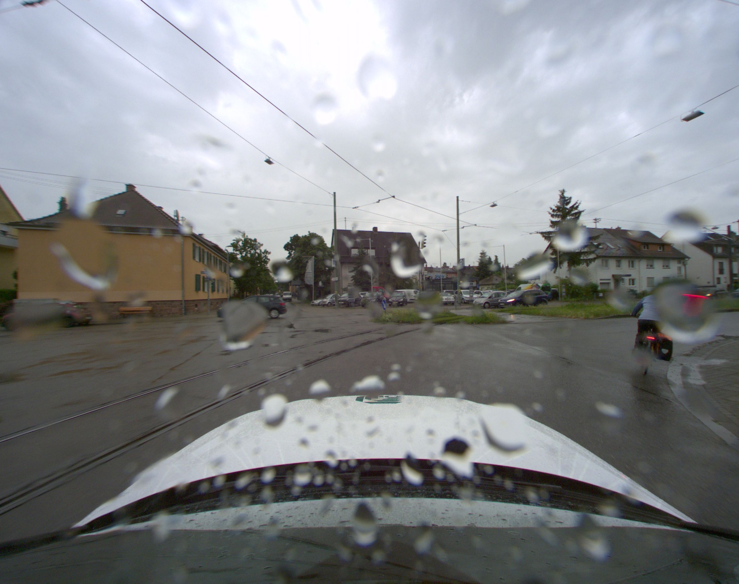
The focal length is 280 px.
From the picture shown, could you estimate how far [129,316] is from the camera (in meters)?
21.6

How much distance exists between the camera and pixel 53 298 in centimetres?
2004

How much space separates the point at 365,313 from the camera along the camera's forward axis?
2007 cm

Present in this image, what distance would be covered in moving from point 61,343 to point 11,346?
1.46m

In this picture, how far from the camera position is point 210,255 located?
3108 cm

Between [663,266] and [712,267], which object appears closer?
[663,266]

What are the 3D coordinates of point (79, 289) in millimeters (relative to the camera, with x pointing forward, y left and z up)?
(20502, 21913, 83)

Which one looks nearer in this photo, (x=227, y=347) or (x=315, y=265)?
(x=227, y=347)

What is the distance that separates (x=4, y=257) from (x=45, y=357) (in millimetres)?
35199

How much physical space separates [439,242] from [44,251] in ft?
108

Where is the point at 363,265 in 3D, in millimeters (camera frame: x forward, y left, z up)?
(42358, 1703, 3823)

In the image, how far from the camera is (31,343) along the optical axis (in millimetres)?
9799

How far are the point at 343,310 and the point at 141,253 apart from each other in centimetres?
1667

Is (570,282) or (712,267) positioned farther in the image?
(712,267)

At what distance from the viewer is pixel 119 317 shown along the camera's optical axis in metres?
21.2

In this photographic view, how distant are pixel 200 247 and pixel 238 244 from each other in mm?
22771

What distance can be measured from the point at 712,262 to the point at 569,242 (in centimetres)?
3631

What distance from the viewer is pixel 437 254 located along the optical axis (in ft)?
81.6

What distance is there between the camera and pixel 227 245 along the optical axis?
48.8 meters

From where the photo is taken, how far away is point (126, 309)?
2131 centimetres

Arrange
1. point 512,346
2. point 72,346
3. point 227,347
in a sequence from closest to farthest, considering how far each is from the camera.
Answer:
point 512,346 → point 227,347 → point 72,346

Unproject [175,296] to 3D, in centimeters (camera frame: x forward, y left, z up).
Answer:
(2254, 1626, -46)

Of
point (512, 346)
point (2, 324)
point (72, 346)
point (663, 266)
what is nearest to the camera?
point (512, 346)
